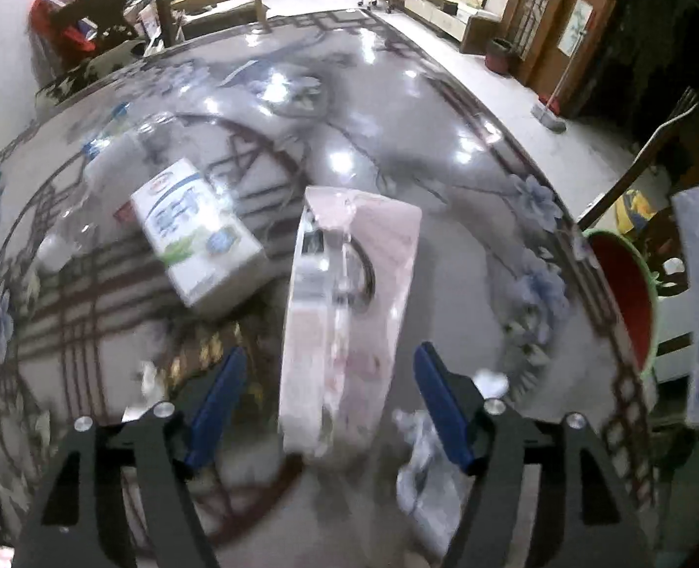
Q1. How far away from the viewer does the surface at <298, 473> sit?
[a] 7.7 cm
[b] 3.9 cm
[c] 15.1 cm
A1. [c]

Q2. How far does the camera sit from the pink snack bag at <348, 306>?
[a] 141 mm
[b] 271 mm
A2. [a]

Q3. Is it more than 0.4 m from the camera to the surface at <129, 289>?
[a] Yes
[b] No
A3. [b]

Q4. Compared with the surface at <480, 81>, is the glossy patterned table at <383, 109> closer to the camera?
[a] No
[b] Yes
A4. [b]

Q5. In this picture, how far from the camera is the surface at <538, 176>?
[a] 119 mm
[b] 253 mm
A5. [b]

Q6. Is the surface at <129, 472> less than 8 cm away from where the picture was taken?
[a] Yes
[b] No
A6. [b]

